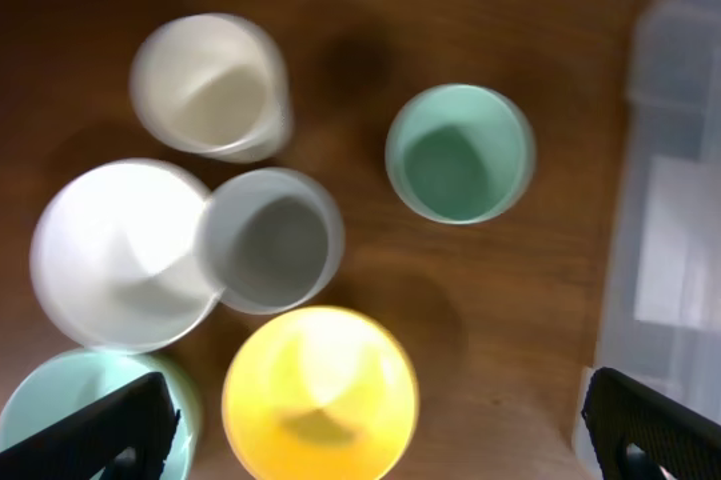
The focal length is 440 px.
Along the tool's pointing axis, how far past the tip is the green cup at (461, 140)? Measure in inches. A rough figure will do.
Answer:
~9 in
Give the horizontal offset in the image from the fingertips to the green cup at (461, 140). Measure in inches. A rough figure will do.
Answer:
right by 2 in
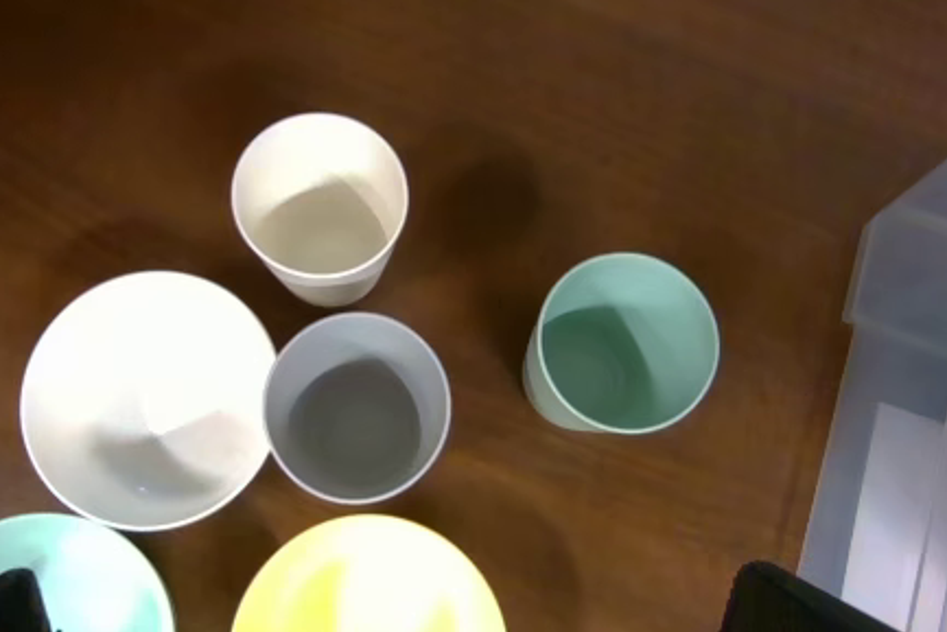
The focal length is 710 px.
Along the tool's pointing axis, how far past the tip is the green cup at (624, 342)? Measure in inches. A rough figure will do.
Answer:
~10 in
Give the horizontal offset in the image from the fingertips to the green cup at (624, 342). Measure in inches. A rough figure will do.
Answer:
right by 5 in
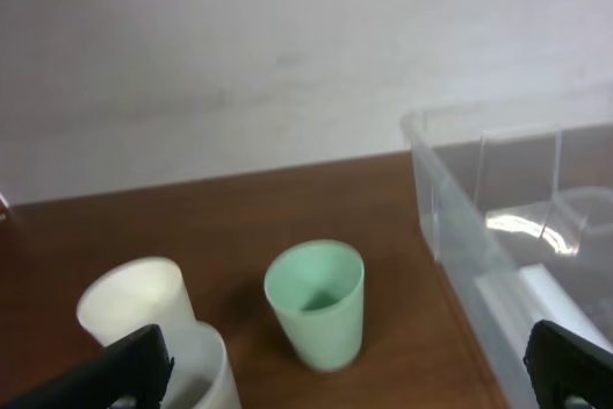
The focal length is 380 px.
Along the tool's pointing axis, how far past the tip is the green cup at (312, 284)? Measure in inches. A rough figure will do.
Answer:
~8 in
